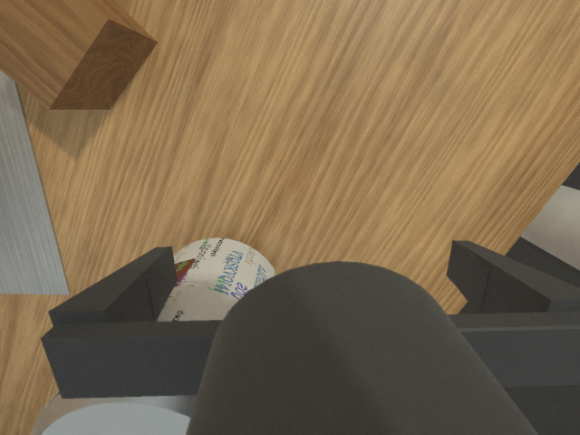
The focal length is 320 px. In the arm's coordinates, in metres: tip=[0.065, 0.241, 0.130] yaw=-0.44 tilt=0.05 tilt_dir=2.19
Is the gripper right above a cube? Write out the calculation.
Cube: pixel (72, 51)
Going straight down, the gripper lands at: (307, 210)
Offset right in the image ≈ -0.089 m
Offset up in the image ≈ 0.076 m
Image right, in the arm's axes = (cos(yaw), sin(yaw)) = (cos(-0.44), sin(-0.44)) = (0.905, -0.426)
Image up, in the arm's axes = (-sin(yaw), cos(yaw)) = (0.426, 0.905)
Move = offset right * image right + offset up * image up = -0.089 * (0.905, -0.426) + 0.076 * (0.426, 0.905) = (-0.048, 0.107) m
Goal = tip + move = (0.065, 0.241) + (-0.048, 0.107) = (0.017, 0.348) m
Distance to move = sqrt((-0.048)^2 + 0.107^2) = 0.117 m
Lined up (within 0.02 m)? 0.117 >= 0.02, so no
